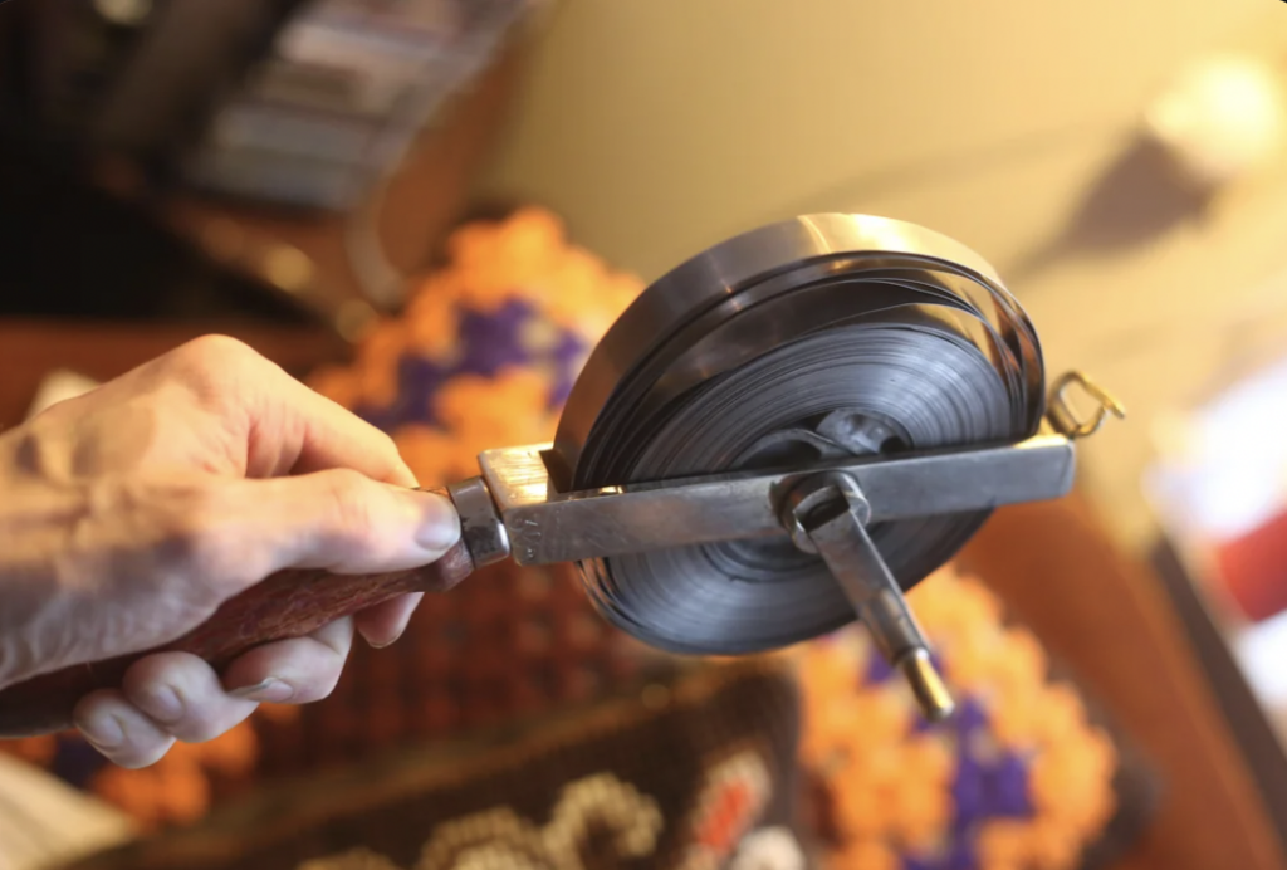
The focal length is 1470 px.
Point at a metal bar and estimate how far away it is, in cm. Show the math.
Pixel: (757, 497)
Opposite edges: (504, 518), (1071, 472)
Size in the image = sqrt((1071 - 504)^2 + (518 - 472)^2) = 569 px
True size: about 13.8 cm
Depth = focal length * true size / size in the image = 1470 * 13.8 / 569 = 35.7 cm
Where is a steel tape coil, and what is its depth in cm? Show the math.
Pixel: (772, 396)
Opposite edges: (583, 575), (980, 262)
Size in the image = sqrt((980 - 583)^2 + (575 - 262)^2) = 506 px
True size: about 12.0 cm
Depth = focal length * true size / size in the image = 1470 * 12.0 / 506 = 34.9 cm
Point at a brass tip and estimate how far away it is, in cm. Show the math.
Pixel: (926, 685)
Opposite edges: (909, 651), (945, 718)
Size in the image = sqrt((945 - 909)^2 + (718 - 651)^2) = 76 px
True size: about 1.8 cm
Depth = focal length * true size / size in the image = 1470 * 1.8 / 76 = 34.8 cm
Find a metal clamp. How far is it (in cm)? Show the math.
Pixel: (1070, 416)
Opposite edges: (1047, 401), (1125, 412)
Size in the image = sqrt((1125 - 1047)^2 + (412 - 401)^2) = 79 px
True size: about 2.1 cm
Depth = focal length * true size / size in the image = 1470 * 2.1 / 79 = 39.1 cm
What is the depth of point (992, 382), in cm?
36.9
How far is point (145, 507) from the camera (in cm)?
33.1
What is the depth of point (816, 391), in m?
0.351
